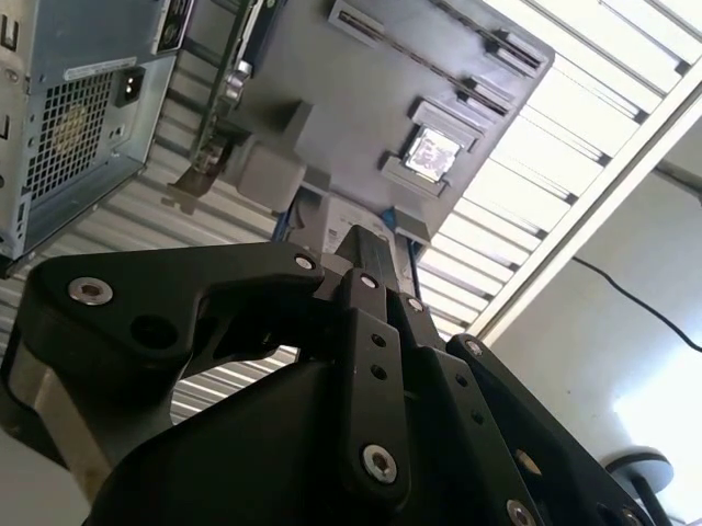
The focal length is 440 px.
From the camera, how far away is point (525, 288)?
1.392ft

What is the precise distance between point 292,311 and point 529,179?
1.050 ft

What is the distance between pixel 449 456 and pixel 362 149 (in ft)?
0.98

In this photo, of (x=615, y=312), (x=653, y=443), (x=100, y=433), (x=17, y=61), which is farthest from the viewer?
(x=653, y=443)

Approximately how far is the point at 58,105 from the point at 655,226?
1199 mm

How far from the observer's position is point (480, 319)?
443 millimetres

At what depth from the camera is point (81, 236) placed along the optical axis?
0.40m

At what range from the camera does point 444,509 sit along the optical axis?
6.8 centimetres

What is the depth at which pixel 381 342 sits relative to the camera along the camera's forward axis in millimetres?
93

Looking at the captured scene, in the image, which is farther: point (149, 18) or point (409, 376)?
point (149, 18)

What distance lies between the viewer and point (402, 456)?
65 mm

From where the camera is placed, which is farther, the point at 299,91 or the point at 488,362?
the point at 299,91

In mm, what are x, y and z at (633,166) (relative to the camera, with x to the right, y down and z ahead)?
(236, -81, 359)

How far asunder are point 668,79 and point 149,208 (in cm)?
43.1

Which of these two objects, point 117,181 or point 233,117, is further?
point 233,117

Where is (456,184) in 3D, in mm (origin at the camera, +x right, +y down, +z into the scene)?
(88, -64, 359)

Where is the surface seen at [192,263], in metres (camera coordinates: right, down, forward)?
(-0.032, 0.000, 0.089)

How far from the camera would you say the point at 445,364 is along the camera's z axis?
0.310 feet

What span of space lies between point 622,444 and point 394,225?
77.40 inches

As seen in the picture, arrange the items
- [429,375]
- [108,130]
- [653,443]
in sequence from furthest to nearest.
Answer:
[653,443], [108,130], [429,375]

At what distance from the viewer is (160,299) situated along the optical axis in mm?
76

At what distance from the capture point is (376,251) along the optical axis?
14.8 cm

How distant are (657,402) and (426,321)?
2001 millimetres
